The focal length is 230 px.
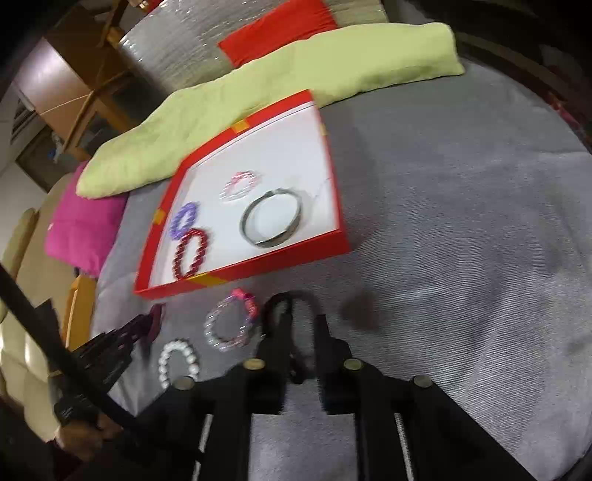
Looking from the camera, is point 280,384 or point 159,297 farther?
point 159,297

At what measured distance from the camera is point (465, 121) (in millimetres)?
173

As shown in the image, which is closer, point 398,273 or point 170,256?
point 398,273

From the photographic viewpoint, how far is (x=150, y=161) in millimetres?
345

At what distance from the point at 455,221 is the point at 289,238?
13.4cm

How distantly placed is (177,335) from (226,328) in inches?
2.90

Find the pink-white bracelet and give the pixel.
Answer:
(231, 322)

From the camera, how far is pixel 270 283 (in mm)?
180

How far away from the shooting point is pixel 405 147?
188 millimetres

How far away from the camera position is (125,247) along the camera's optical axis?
1.247ft

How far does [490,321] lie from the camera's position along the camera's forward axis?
9.8cm

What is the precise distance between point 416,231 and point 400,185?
0.048 metres

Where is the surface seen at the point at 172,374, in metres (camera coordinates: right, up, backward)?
(-0.129, -0.115, -0.184)

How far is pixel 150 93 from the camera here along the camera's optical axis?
64.0 centimetres

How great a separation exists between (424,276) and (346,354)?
8.0 centimetres

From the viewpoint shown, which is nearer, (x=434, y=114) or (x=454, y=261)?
(x=454, y=261)

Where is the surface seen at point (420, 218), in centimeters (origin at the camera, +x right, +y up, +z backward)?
(9.0, 3.1, -15.1)

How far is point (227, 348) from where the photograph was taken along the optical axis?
0.550ft
